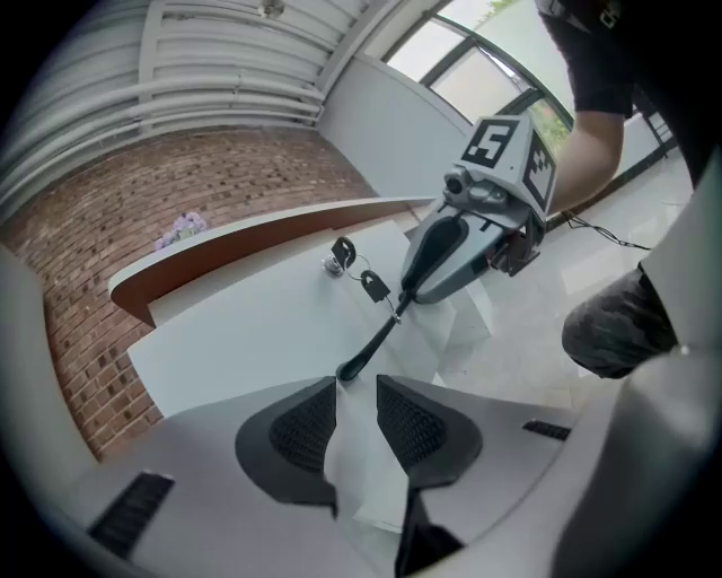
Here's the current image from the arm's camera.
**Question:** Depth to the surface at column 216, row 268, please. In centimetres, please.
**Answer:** Estimated at 19.5 centimetres.

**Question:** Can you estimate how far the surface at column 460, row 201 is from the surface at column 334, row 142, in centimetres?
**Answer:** Just about 245.1 centimetres.

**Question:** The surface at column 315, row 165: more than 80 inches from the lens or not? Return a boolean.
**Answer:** false

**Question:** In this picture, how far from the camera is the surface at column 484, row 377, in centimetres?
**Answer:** The camera is 55.3 centimetres from the surface at column 484, row 377.

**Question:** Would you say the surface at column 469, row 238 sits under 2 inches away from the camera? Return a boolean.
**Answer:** false

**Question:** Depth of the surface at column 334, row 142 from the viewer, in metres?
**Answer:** Roughly 1.770 metres.

